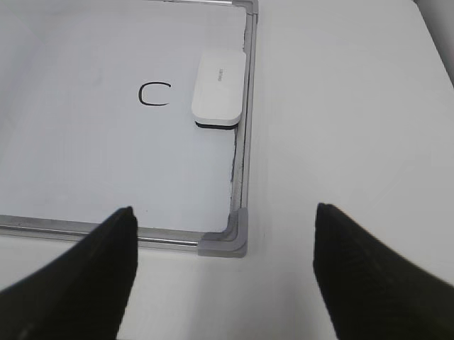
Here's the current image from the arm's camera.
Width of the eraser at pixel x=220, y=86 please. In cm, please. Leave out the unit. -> 6.1
